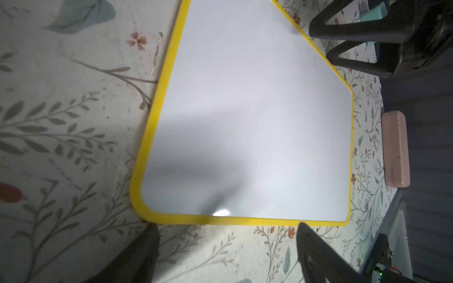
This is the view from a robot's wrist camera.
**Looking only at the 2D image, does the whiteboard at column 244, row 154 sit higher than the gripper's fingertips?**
Yes.

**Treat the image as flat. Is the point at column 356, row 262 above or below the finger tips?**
In the image, the point at column 356, row 262 is below the finger tips.

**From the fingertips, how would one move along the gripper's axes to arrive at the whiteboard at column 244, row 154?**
You'd move 1.6 cm right, 1.7 cm up and 5.5 cm forward.

